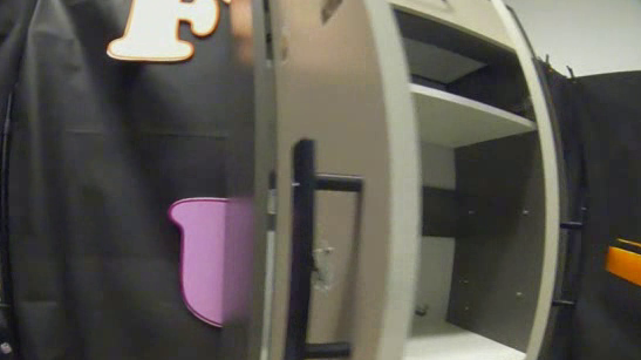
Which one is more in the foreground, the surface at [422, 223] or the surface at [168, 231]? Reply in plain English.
It's the surface at [168, 231].

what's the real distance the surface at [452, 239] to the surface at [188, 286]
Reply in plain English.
57.9 centimeters

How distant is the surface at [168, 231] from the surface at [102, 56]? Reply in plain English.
It comes to 44.9 centimeters.

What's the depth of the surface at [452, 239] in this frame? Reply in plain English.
I'd say 79.6 centimeters.

